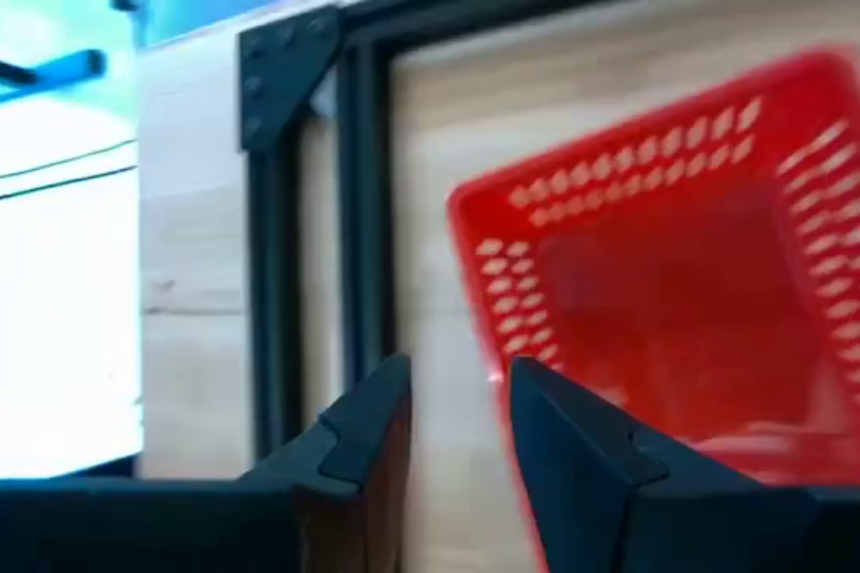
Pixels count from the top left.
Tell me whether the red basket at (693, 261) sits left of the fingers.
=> No
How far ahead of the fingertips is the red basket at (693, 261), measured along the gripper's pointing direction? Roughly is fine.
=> 9 cm
